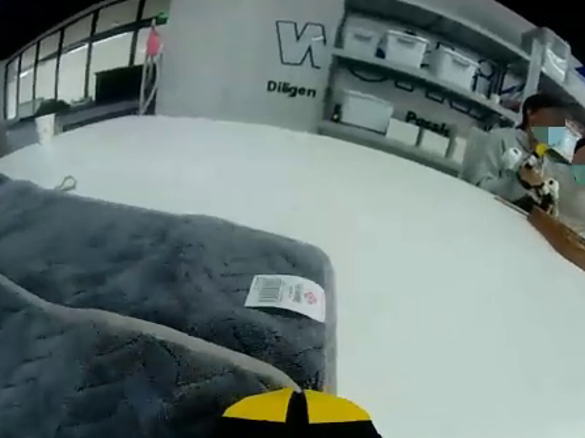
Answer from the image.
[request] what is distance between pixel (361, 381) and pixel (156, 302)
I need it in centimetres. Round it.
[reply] Approx. 12 cm.
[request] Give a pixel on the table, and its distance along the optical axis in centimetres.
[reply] (482, 319), 19 cm
